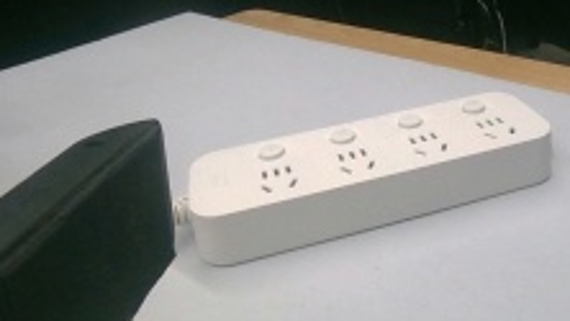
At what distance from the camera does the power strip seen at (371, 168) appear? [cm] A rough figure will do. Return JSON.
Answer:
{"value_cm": 30}
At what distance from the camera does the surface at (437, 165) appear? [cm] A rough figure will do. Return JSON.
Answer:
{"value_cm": 29}
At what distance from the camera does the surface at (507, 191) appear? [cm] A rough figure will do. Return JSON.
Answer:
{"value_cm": 31}
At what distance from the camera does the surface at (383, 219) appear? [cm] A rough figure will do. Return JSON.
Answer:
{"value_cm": 30}
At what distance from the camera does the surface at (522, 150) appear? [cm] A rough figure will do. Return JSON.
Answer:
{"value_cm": 29}
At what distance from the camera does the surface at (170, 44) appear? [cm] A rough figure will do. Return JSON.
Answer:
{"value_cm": 65}
